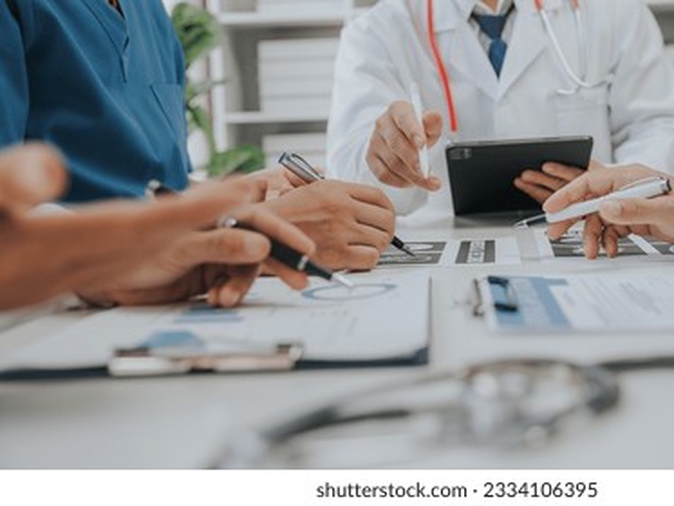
the pen seen at column 595, row 205 span: 13.9 centimeters
nearest pick (the black tablet seen at column 501, row 170, the document seen at column 633, row 302): The document
